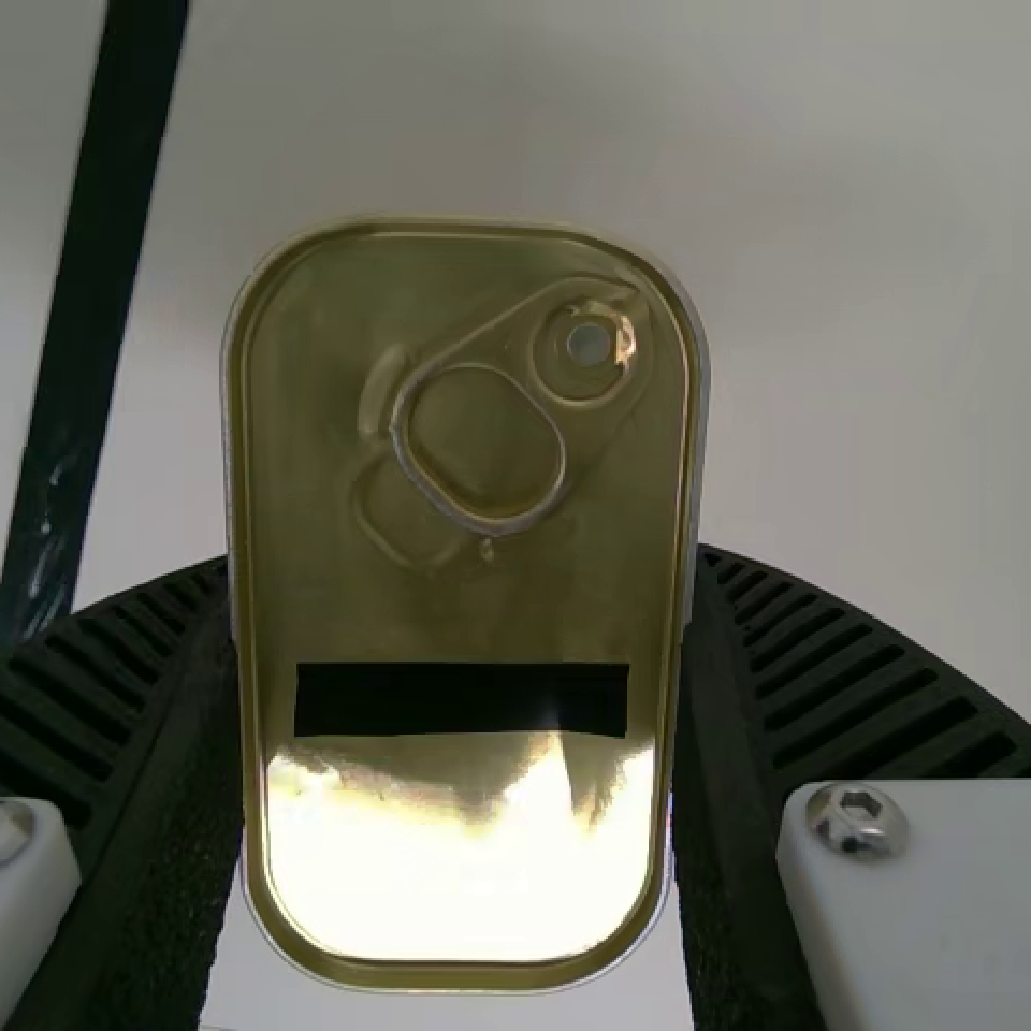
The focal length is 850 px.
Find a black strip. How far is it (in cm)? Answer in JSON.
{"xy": [144, 31], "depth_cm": 19.8}
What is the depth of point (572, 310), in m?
0.10
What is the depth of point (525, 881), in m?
0.10
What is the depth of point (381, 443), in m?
0.10
